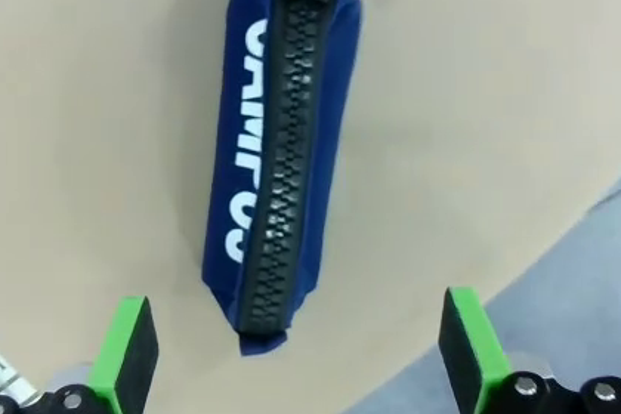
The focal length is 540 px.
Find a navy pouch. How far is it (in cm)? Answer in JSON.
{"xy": [294, 12], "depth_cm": 24.9}
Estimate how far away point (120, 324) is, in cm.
12.3
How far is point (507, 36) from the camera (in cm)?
34.9
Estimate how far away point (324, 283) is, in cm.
36.5
